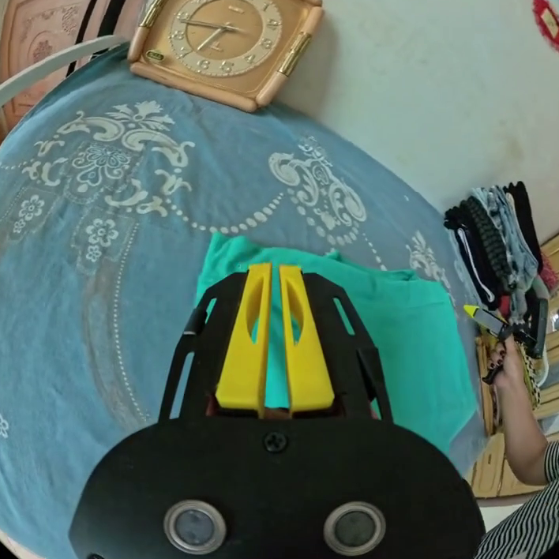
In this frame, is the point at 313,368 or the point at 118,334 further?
the point at 118,334

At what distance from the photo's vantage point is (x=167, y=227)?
28.0 centimetres

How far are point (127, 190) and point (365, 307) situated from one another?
17.53 inches

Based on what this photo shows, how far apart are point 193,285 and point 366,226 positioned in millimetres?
449

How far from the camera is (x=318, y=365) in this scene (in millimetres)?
72

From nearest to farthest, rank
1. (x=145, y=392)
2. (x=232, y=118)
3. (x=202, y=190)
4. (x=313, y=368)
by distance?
(x=313, y=368), (x=145, y=392), (x=202, y=190), (x=232, y=118)

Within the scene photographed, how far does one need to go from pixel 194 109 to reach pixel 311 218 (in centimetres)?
39.1

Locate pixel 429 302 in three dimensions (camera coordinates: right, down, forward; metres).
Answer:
(0.382, 0.059, 0.487)

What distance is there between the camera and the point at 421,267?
0.610m

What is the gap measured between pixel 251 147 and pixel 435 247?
30.43 inches

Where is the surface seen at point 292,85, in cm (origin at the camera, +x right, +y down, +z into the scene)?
(4.7, -65.7, 57.8)

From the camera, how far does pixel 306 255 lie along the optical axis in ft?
1.173

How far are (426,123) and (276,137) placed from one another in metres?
0.659

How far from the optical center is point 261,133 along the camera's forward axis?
486 mm

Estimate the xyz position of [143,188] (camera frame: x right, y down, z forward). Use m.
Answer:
(-0.209, -0.138, 0.283)

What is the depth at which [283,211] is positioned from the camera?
0.405 meters

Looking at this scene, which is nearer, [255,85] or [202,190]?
[202,190]

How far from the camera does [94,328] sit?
0.619 feet

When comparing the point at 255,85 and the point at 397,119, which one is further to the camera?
the point at 397,119

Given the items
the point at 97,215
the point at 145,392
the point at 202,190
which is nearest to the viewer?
the point at 145,392

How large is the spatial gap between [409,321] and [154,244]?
0.495m

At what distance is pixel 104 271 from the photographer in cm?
21.7

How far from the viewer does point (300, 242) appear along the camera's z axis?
0.391 metres
